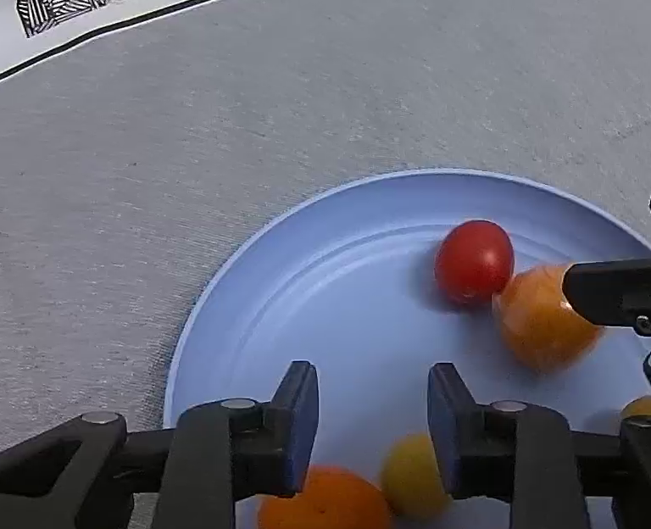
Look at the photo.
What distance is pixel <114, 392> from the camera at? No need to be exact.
22 cm
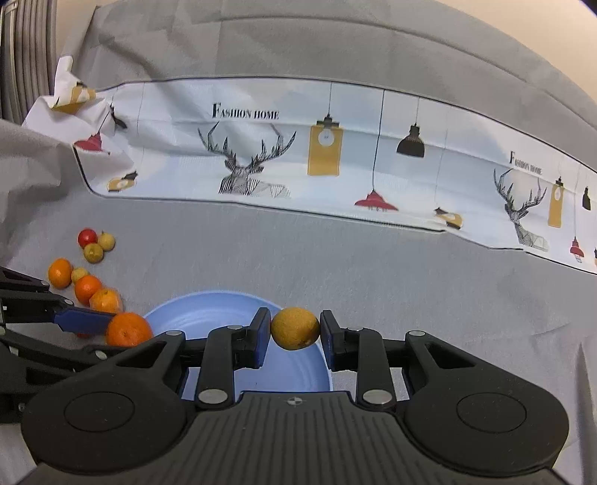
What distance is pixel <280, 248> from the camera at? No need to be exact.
38 cm
